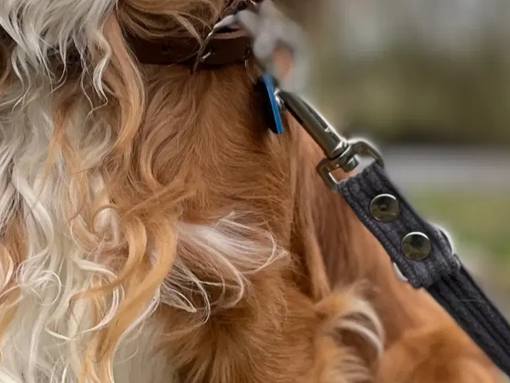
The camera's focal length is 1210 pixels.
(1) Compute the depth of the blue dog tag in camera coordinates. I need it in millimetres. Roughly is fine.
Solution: Approx. 442 millimetres
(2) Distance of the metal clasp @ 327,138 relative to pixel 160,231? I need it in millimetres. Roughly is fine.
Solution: Approx. 82 millimetres
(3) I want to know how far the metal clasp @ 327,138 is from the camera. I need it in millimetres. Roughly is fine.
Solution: Approx. 463 millimetres
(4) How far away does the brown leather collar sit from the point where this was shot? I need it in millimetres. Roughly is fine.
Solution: Approx. 443 millimetres
